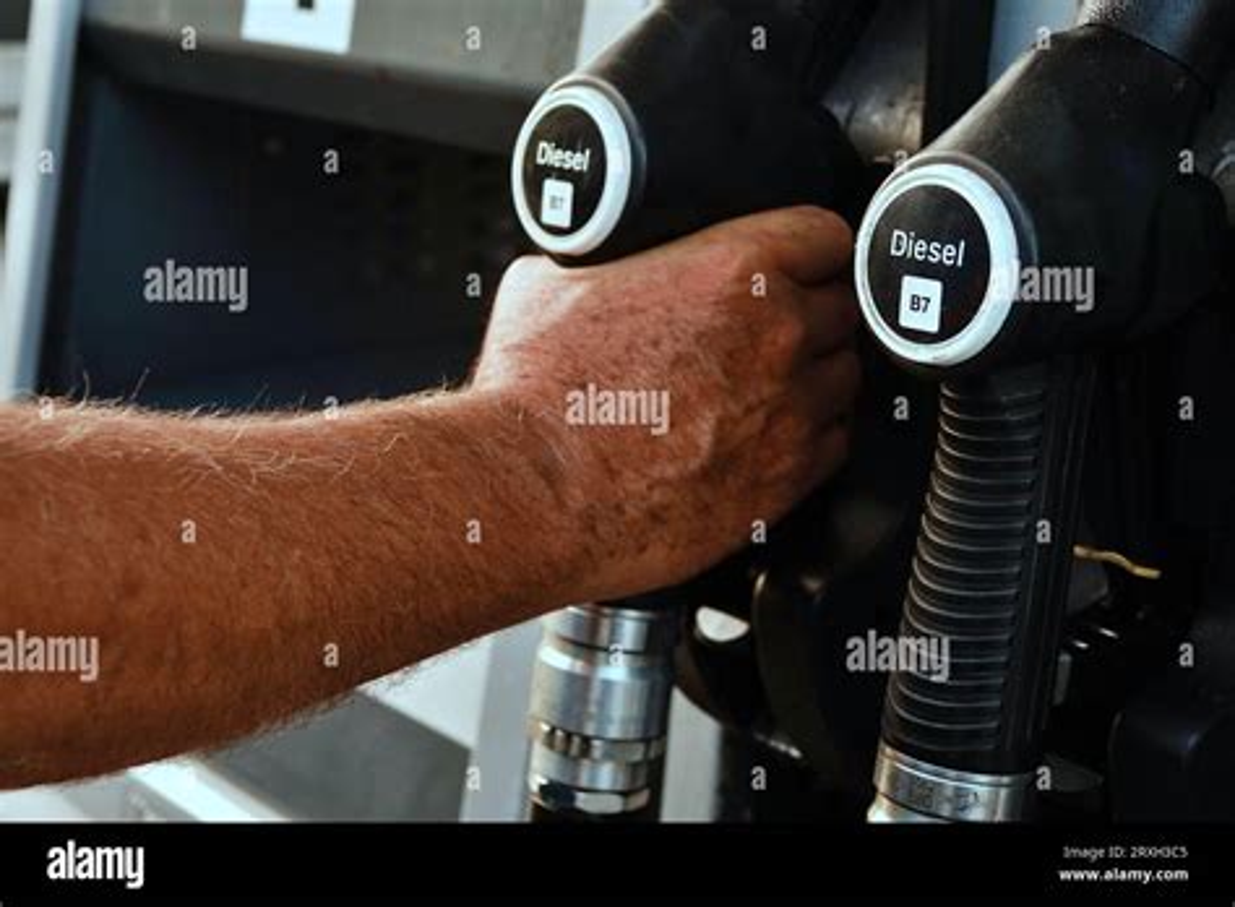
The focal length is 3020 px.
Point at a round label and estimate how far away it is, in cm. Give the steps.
Position in the image: (936, 264)
Opposite edges: (934, 363), (941, 162)
Span in the image = √((941 - 934)² + (363 - 162)²) = 201 px
Real span ≈ 6.0 cm
Depth = focal length × real span / span in the image = 3020 × 6.0 / 201 = 90.1 cm
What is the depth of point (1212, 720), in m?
0.969
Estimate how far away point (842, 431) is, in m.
1.076
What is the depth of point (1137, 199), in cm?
89.9
